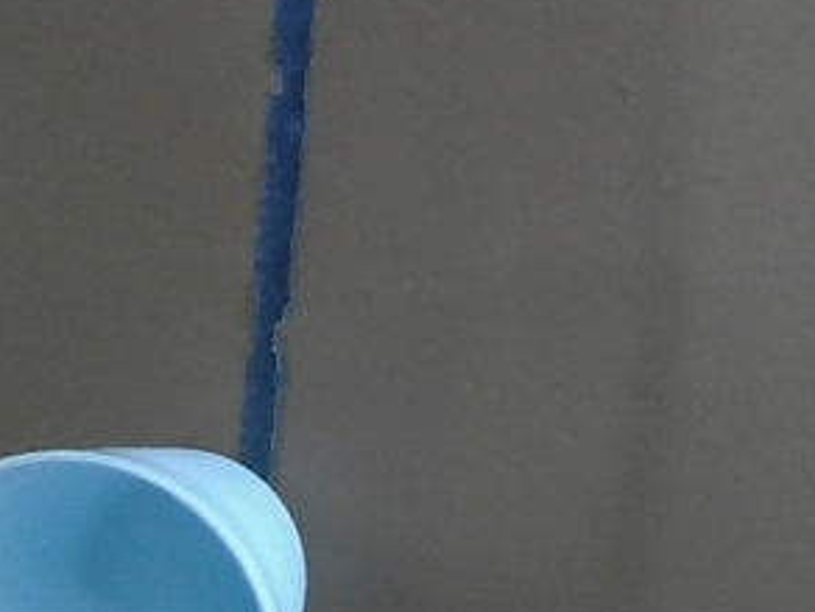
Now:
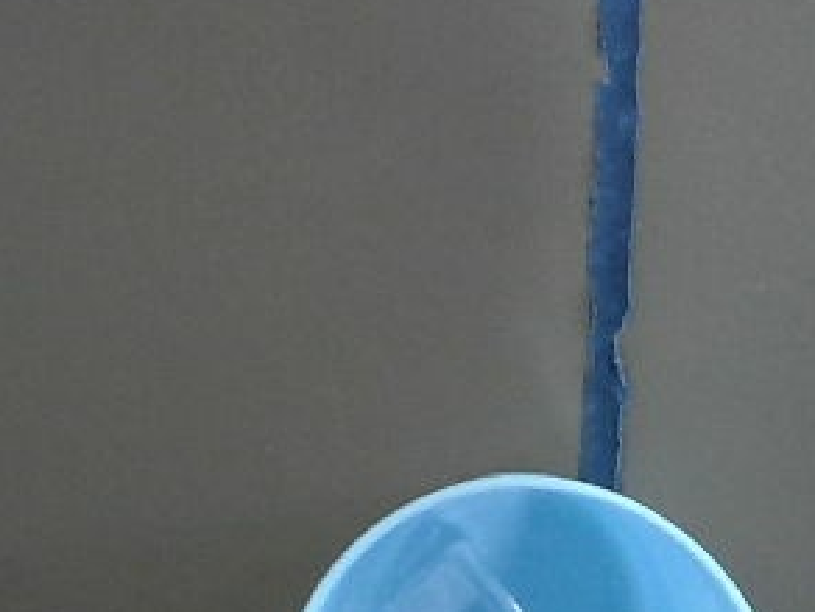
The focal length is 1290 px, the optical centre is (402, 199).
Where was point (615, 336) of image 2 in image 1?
[276, 326]
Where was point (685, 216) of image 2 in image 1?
[344, 218]
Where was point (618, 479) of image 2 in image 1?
[272, 458]
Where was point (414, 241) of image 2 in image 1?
[98, 235]
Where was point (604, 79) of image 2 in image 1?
[276, 89]
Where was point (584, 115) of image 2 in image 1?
[257, 123]
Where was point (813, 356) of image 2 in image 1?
[455, 350]
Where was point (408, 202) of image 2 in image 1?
[94, 198]
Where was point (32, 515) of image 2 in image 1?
out of view
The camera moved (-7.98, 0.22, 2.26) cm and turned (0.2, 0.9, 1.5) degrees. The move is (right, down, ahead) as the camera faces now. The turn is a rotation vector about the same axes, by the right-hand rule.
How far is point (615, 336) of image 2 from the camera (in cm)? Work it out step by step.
Same point in image 1: (276, 326)
Lens distortion: small
Without the rotation = (276, 326) rotated by (-0.2, -0.9, -1.5) degrees = (259, 334)
Parallax in x = 259 - 615 = -356 px
Pixels from centre = 259 - 402 = -143 px
Depth = (focal length * move right - pixels from centre * move ahead) / parallax = (1290 * (-7.98) - (-143) * 2.26) / (-356) = (-10294.2 - (-323.18)) / (-356) = -9971.02 / (-356) = 28.0 cm
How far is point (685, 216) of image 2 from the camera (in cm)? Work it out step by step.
Same point in image 1: (344, 218)
Lens distortion: small
Without the rotation = (344, 218) rotated by (-0.2, -0.9, -1.5) degrees = (324, 224)
Parallax in x = 324 - 685 = -361 px
Pixels from centre = 324 - 402 = -78 px
Depth = (focal length * move right - pixels from centre * move ahead) / parallax = (1290 * (-7.98) - (-78) * 2.26) / (-361) = (-10294.2 - (-176.28)) / (-361) = -10117.92 / (-361) = 28.0 cm
